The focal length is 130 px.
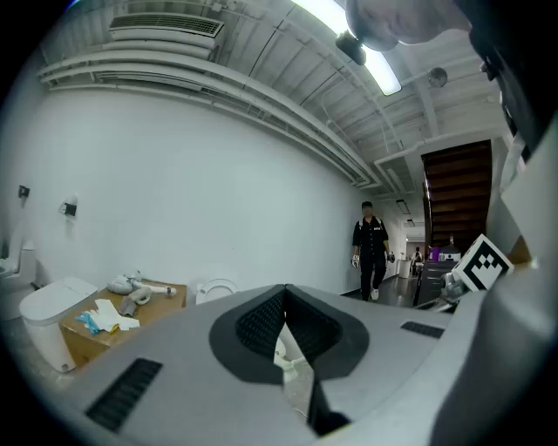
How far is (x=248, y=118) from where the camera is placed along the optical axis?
1426 mm

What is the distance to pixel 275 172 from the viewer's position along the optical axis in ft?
5.129

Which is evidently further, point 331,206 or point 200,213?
point 331,206

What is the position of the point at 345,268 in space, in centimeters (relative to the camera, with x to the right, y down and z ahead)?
(118.2, 86.5, 220.4)

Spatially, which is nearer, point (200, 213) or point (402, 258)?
point (200, 213)

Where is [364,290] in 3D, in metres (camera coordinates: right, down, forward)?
(1.445, 1.193, 1.904)

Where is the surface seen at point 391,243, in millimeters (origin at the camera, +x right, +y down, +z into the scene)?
(4190, 825, 4101)

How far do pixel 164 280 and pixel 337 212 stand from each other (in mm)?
2494

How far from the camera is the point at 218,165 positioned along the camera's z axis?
120.2 cm

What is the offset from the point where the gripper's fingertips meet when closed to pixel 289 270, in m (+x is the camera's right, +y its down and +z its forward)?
(0.086, 0.537, 1.423)

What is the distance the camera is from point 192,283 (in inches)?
38.41

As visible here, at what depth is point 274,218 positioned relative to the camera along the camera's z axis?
1494 mm

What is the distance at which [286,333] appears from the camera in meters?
1.025

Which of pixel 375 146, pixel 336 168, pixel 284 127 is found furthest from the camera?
pixel 336 168

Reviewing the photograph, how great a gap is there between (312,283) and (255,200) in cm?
135.2

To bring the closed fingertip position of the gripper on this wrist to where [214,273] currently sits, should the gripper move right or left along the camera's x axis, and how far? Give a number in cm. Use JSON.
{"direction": "left", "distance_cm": 62.9}

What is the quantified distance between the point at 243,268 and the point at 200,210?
0.696 meters

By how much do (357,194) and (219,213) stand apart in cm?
288.9

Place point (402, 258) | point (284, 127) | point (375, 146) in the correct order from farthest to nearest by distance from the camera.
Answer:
point (402, 258), point (375, 146), point (284, 127)

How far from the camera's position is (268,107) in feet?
3.875

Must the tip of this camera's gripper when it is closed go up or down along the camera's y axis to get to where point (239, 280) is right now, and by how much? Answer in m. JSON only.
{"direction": "down", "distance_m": 0.537}

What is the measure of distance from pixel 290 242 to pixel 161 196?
142.6 cm

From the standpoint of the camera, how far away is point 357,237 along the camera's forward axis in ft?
7.098

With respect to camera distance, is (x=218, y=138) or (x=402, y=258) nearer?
(x=218, y=138)

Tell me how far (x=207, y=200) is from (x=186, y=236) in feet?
1.244

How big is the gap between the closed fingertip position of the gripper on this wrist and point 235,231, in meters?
1.227

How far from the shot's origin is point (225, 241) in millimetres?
1183
